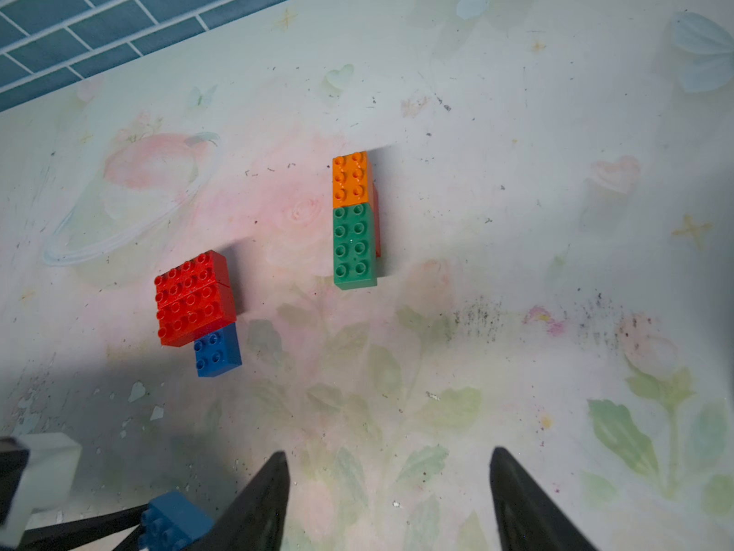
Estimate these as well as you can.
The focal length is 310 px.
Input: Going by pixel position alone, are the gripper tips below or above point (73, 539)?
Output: above
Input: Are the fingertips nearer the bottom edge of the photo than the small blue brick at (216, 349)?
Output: yes
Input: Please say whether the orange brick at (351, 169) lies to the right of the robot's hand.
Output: no
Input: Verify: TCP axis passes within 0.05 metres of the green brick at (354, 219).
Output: yes
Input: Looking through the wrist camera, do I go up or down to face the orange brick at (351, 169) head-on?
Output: up
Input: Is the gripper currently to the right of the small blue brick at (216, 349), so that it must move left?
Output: yes
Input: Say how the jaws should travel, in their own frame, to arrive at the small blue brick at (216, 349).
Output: 0.153 metres to the left, 0.087 metres down, 0.165 metres forward
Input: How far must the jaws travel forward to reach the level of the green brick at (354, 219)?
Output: 0.193 metres
